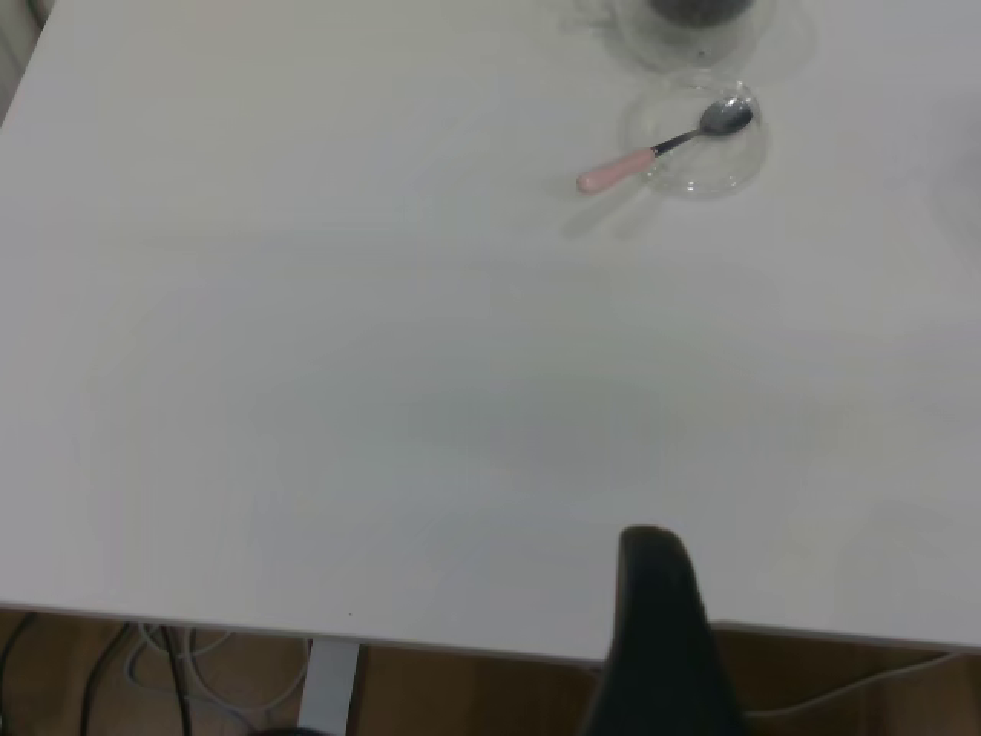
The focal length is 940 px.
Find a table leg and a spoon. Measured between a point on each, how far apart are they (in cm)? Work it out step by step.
Table leg: pixel (330, 692), depth ≈ 145.9 cm
Spoon: pixel (659, 151), depth ≈ 57.8 cm
Gap across the image ≈ 72.1 cm
Depth gap = 145.9 - 57.8 = 88.1 cm
Straight-line distance = √(gap across the image² + depth gap²) = √(72.1² + 88.1²) = 113.8 cm
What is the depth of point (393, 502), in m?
0.487
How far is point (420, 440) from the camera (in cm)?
50.2
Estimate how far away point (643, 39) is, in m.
0.620
